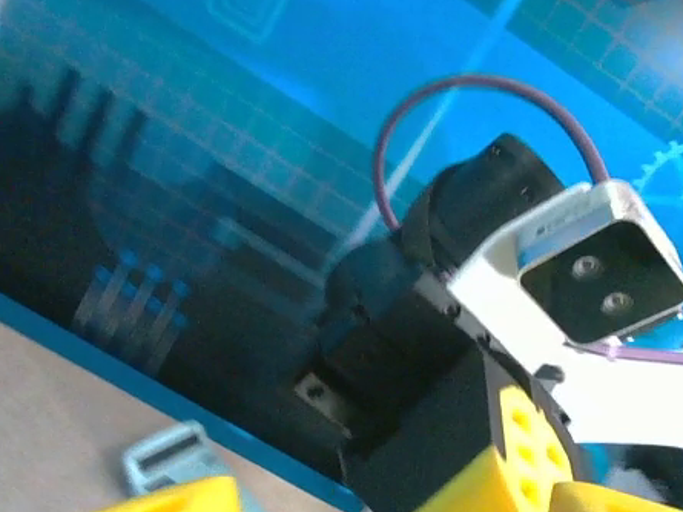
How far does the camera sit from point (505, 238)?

20.1 cm

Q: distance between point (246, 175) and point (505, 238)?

55.6 cm

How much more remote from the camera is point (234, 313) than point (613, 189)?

59.3 cm

